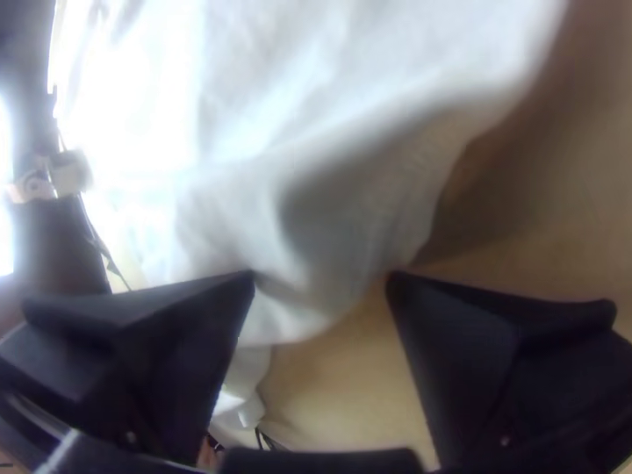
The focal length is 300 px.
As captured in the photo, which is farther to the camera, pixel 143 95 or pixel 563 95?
pixel 143 95

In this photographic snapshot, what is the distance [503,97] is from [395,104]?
35mm

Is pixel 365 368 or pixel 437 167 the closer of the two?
pixel 437 167

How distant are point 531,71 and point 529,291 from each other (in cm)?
7.6

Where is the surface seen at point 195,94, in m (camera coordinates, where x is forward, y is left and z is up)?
(0.136, 0.064, 0.073)

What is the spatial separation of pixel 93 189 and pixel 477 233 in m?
0.477

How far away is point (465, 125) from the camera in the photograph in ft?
0.265

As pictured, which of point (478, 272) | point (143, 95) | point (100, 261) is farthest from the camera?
point (100, 261)

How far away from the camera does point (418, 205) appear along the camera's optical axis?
9.3 cm

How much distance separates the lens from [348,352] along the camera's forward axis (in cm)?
15.5

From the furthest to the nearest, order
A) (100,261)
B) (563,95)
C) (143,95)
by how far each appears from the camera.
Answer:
(100,261) → (143,95) → (563,95)

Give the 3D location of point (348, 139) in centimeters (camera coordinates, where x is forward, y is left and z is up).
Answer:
(9.2, -1.0, 3.1)

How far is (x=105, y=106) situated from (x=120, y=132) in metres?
0.056

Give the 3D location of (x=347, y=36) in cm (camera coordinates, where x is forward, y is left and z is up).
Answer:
(9.0, -1.1, 7.1)

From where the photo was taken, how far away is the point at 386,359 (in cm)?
14.1

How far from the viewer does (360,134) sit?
0.090 metres

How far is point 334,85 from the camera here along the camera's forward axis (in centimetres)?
9.2

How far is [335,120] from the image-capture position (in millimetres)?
95

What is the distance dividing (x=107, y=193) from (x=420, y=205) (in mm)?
355

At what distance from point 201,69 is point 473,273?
0.521 feet

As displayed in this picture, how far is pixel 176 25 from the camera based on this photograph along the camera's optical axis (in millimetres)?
139

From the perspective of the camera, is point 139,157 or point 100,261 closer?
point 139,157

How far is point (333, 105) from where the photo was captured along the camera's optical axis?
9.4 centimetres
